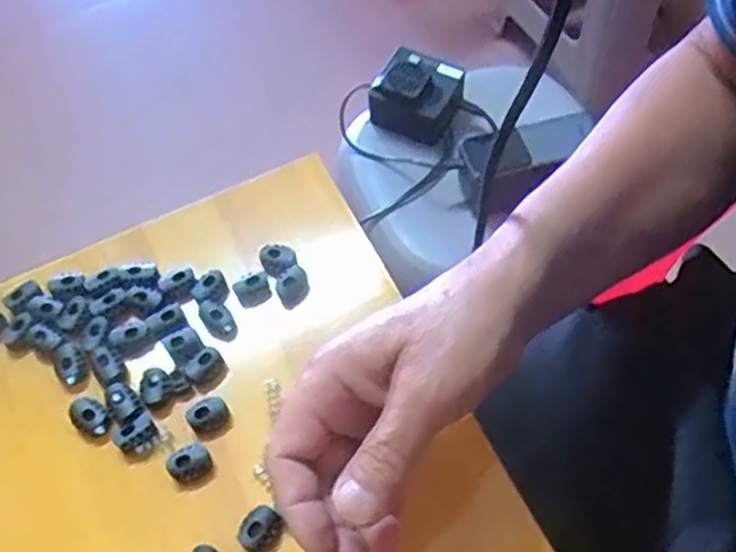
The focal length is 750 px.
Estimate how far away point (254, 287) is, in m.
0.42
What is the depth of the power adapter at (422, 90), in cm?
76.3
